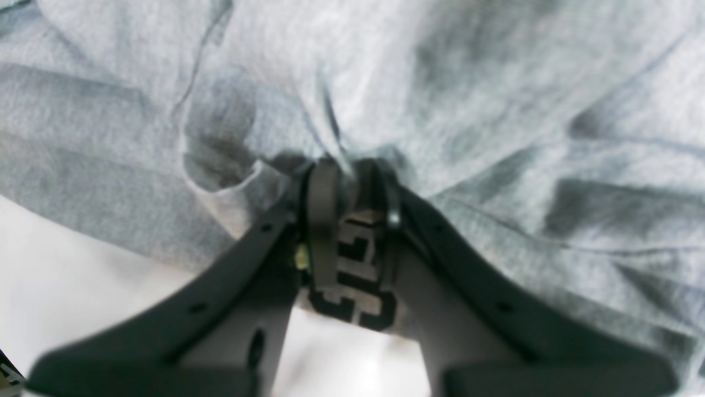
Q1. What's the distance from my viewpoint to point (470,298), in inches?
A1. Somewhere near 2.3 inches.

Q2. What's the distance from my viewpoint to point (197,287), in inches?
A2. The camera is 2.4 inches from point (197,287).

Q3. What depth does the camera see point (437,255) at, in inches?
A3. About 2.8 inches from the camera.

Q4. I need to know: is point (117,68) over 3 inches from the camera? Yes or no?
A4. Yes

